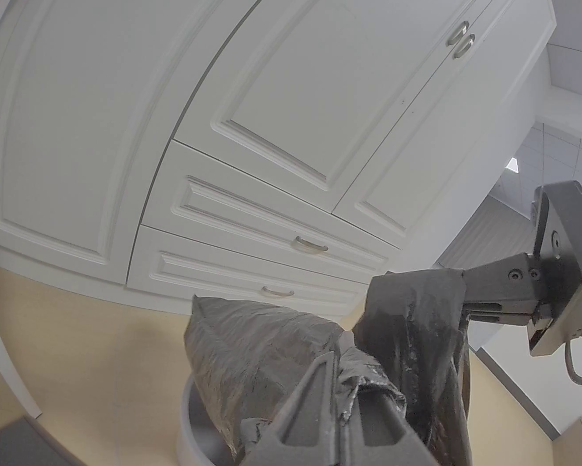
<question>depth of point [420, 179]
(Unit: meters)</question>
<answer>0.624</answer>
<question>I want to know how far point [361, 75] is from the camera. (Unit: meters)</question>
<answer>0.406</answer>
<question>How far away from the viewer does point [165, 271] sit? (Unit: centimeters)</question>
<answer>52.2</answer>
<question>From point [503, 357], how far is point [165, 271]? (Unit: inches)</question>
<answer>94.3</answer>
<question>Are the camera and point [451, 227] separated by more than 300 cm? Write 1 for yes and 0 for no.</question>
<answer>0</answer>
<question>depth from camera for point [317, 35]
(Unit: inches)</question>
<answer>13.5</answer>
